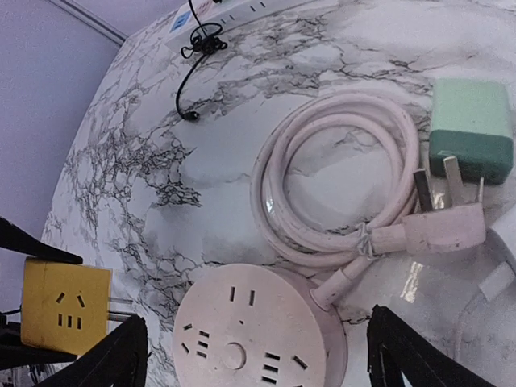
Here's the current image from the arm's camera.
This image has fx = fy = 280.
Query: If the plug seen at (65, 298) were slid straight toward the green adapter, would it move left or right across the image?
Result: Right.
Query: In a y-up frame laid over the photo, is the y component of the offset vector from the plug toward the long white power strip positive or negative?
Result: Positive.
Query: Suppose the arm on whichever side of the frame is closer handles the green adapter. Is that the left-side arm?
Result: No.
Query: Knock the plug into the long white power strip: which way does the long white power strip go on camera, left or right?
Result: Right.
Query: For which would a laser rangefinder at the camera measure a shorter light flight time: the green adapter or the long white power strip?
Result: The green adapter.
